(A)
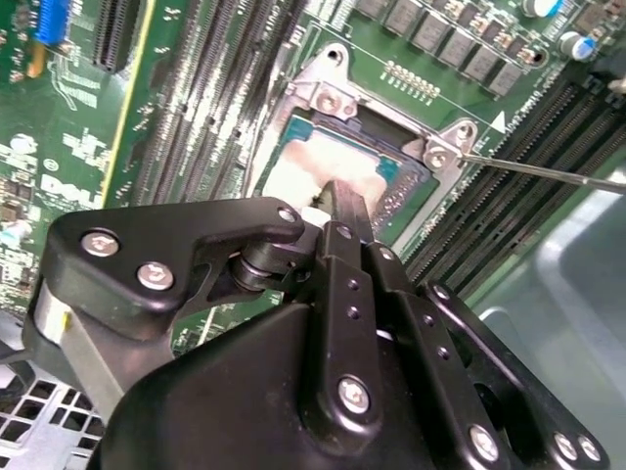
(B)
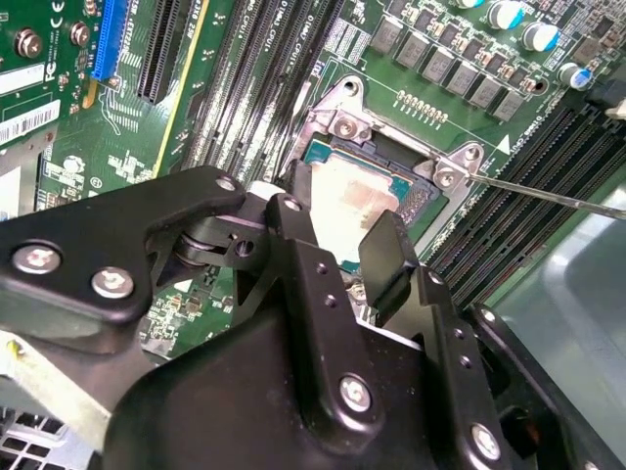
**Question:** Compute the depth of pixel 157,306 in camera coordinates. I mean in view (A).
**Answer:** Somewhere near 6.9 centimetres.

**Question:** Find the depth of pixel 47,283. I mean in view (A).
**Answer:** Estimated at 7.3 centimetres.

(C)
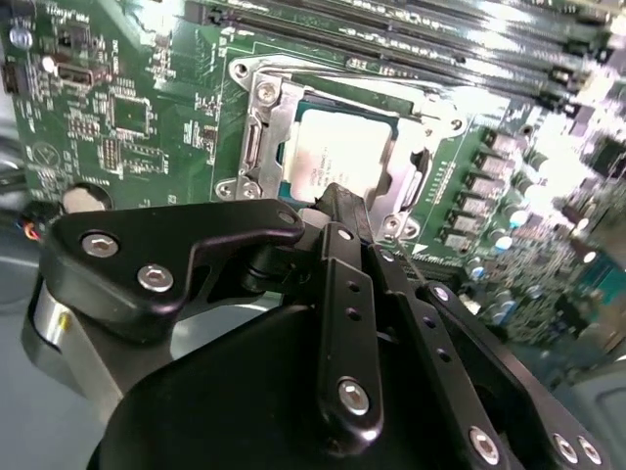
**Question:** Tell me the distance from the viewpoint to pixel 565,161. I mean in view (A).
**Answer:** That's 14.9 centimetres.

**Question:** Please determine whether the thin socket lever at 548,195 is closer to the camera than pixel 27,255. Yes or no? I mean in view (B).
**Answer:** No

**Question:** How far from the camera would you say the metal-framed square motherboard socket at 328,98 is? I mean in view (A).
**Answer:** 13.5 centimetres, roughly.

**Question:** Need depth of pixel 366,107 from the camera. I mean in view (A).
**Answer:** Roughly 13.9 centimetres from the viewpoint.

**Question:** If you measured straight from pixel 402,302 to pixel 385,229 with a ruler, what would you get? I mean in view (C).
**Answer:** They're about 9.4 centimetres apart.

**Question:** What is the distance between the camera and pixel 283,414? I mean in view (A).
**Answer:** The depth is 6.3 centimetres.

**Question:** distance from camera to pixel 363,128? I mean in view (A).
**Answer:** Roughly 14.4 centimetres from the viewpoint.

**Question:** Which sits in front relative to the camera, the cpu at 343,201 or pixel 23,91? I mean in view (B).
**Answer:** Pixel 23,91.

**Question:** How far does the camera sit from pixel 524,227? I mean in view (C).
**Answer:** It's about 19.7 centimetres away.

